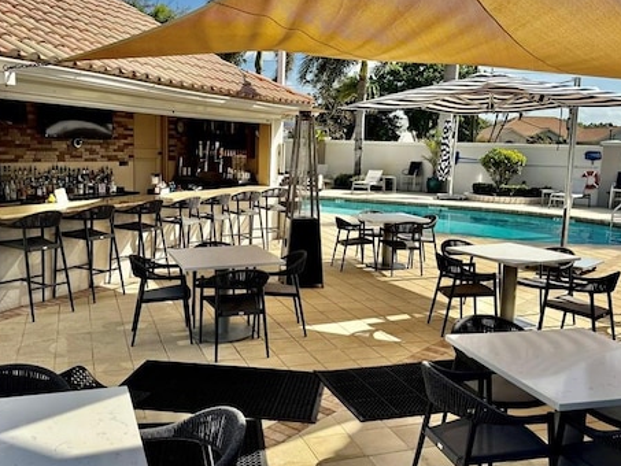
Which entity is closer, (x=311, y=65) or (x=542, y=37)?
(x=542, y=37)

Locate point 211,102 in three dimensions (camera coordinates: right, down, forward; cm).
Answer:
(-152, -202, 907)

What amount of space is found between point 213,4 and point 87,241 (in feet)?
14.9

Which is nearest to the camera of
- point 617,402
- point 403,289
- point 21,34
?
point 617,402

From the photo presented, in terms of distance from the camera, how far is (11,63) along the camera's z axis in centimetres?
560

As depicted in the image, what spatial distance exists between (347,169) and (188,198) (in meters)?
17.2

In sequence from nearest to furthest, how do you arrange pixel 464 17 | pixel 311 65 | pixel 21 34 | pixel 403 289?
pixel 464 17, pixel 21 34, pixel 403 289, pixel 311 65

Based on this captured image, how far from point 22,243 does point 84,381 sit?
3.57 m

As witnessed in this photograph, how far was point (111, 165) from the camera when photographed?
30.1 feet

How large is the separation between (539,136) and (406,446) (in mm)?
31299

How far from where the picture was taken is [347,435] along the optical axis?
13.0 ft

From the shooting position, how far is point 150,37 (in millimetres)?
3647

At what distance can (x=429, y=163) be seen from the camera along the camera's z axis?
77.4ft

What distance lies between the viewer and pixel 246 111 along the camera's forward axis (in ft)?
35.0

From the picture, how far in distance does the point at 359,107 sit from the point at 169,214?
3.31 meters

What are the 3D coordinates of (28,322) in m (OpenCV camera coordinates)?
(-2.94, 0.94, 6.05)

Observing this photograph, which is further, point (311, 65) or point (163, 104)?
point (311, 65)

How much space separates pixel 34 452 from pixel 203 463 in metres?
1.00

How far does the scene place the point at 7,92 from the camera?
6.17m

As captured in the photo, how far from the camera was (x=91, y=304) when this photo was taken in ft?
22.4

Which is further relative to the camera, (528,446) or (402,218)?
(402,218)

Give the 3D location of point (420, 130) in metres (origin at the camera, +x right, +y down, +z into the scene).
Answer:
(5.65, -5.28, 30.92)

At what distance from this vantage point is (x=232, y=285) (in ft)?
17.4
